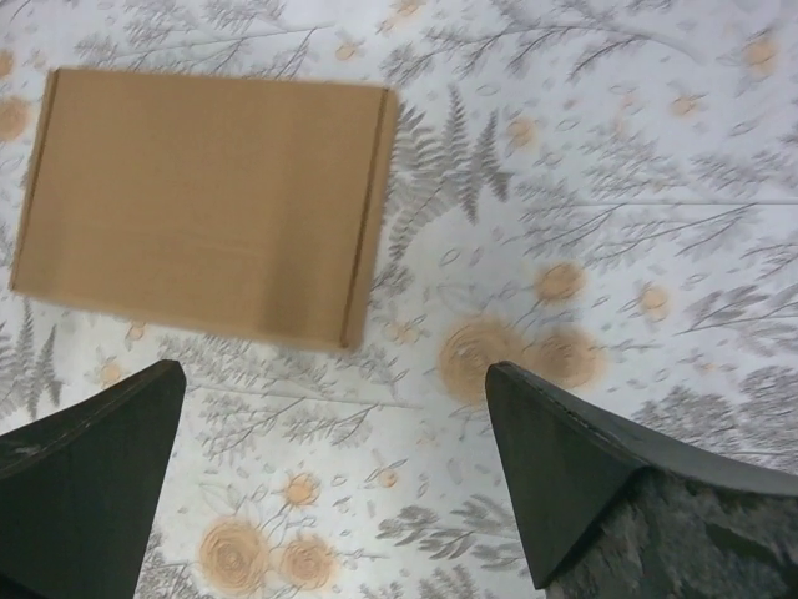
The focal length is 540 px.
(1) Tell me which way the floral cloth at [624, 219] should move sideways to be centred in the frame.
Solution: left
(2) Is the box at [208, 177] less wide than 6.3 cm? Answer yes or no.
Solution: No.
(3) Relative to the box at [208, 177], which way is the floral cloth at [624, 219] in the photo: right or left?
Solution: right
